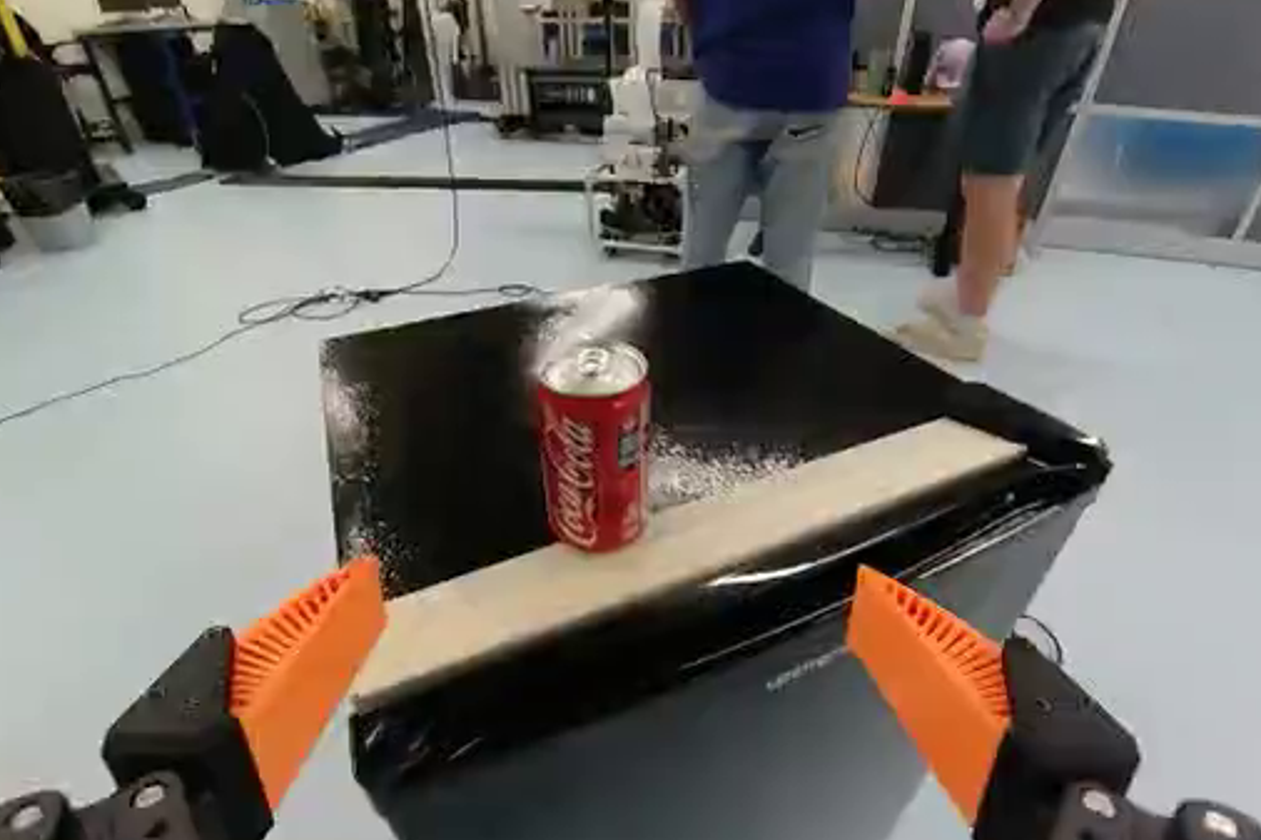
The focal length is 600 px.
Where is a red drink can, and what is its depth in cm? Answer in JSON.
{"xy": [589, 387], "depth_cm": 27.6}
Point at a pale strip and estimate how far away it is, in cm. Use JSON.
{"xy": [489, 611], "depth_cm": 30.2}
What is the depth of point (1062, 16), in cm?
149.6
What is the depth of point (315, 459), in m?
1.69
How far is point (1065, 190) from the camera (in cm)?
295.8
